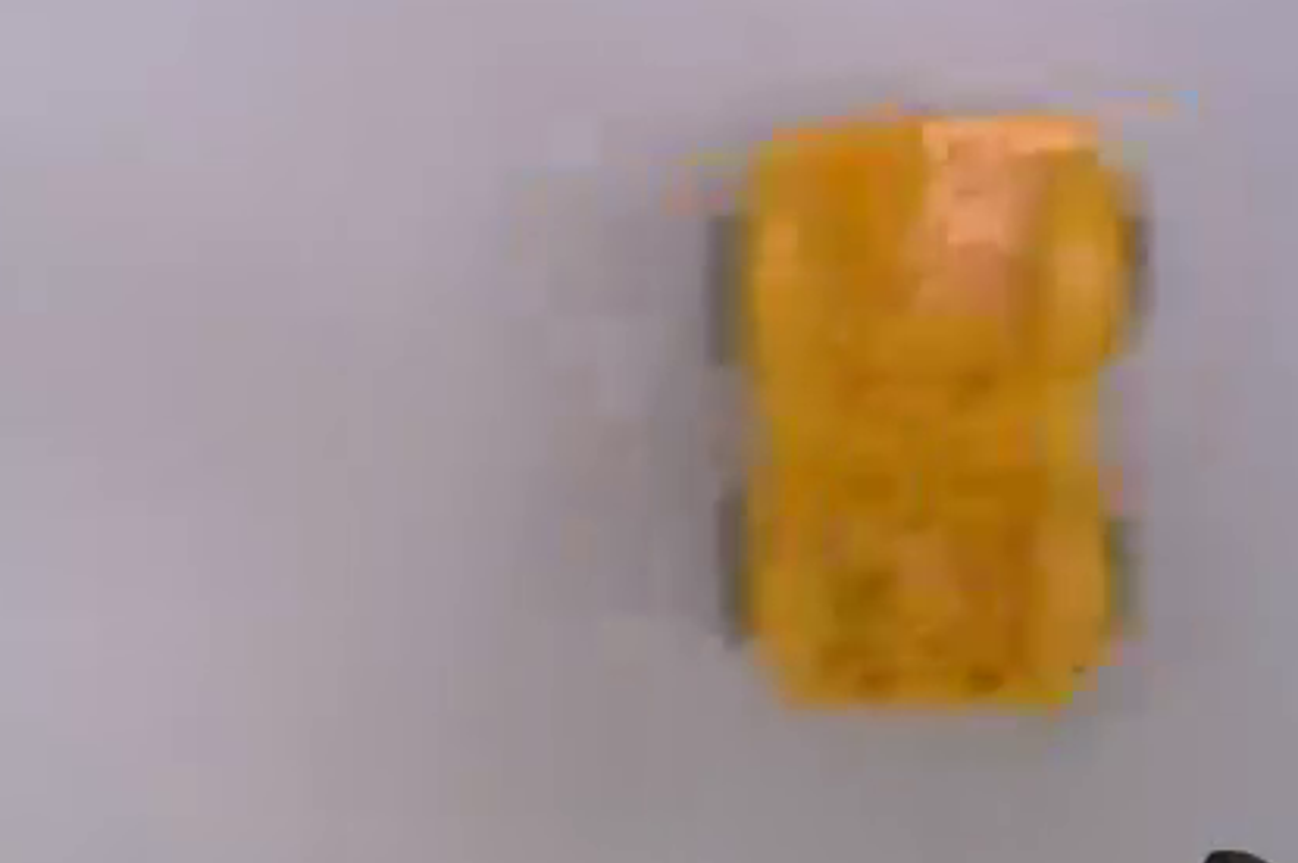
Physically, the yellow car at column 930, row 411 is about 89 millimeters in length.
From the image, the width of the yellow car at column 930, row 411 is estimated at 51 millimeters.
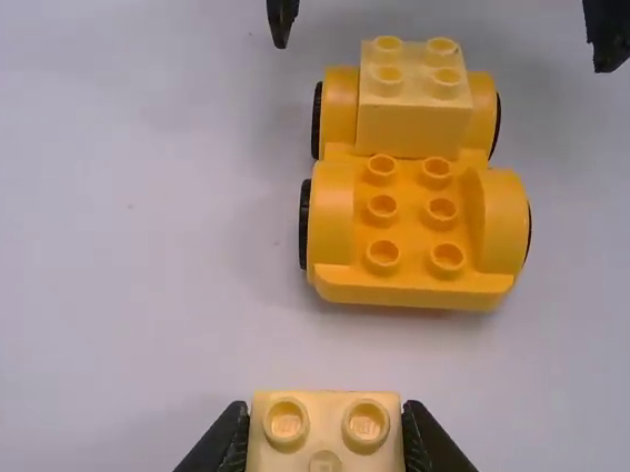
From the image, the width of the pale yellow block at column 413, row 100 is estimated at 32 millimeters.
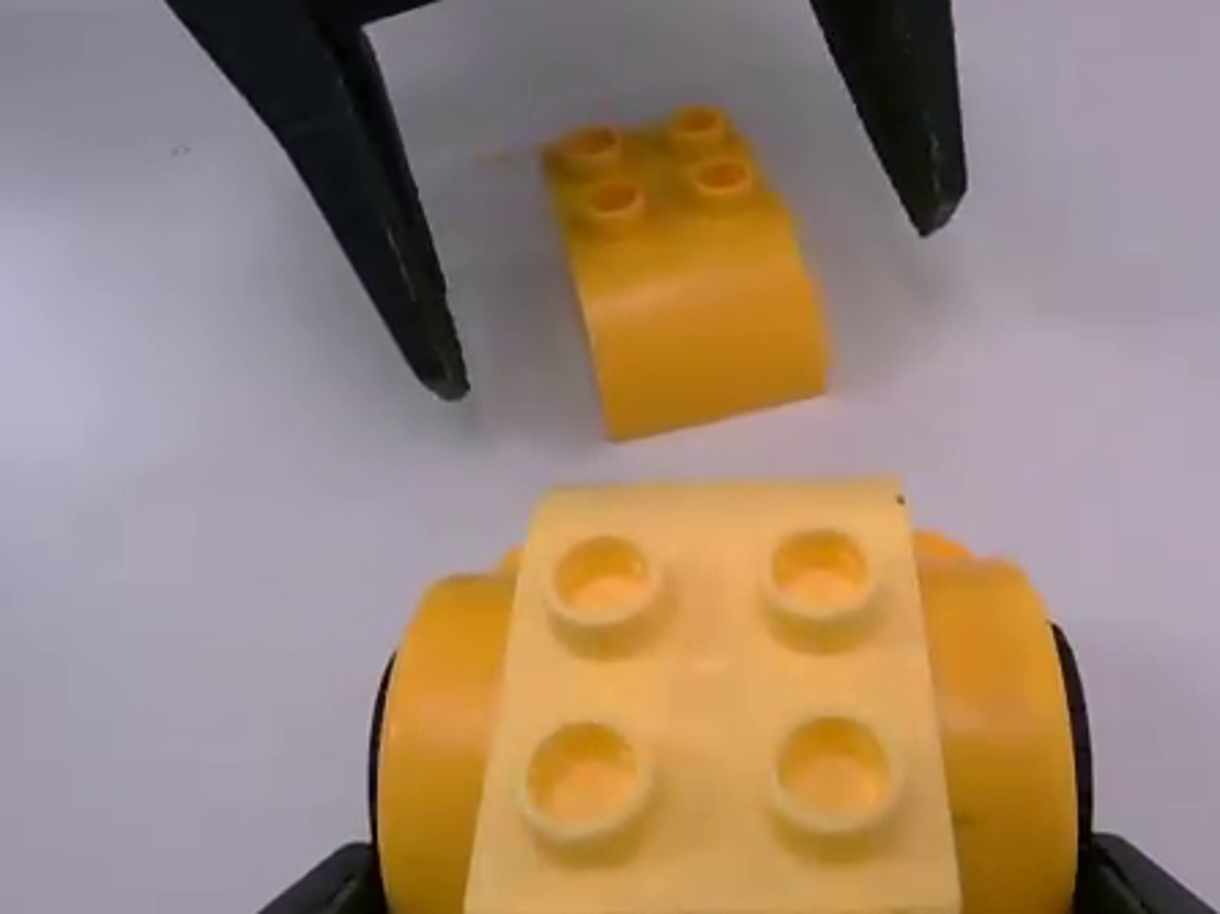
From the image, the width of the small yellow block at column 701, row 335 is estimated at 32 millimeters.
